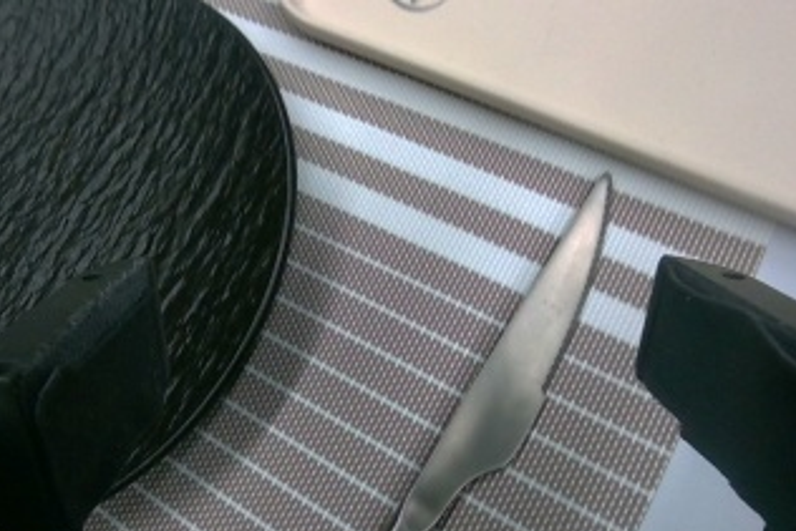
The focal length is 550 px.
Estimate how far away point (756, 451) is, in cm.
7.5
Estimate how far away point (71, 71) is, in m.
0.21
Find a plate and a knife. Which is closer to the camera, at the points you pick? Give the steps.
Plate: at (56, 162), depth: about 20.6 cm
Knife: at (535, 351), depth: about 16.6 cm
Depths: 16.6 < 20.6
Closer: knife
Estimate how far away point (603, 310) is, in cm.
16.8
